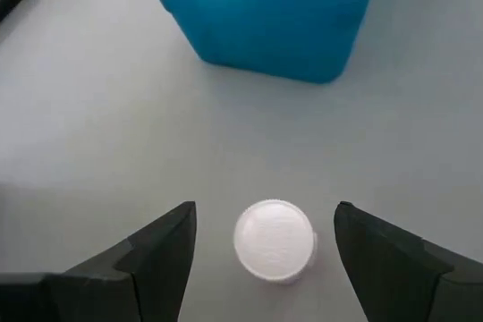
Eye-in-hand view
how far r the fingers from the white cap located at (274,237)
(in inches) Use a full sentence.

From the fingertips, the distance to the white cap located at (274,237) comes to 0.8 inches.

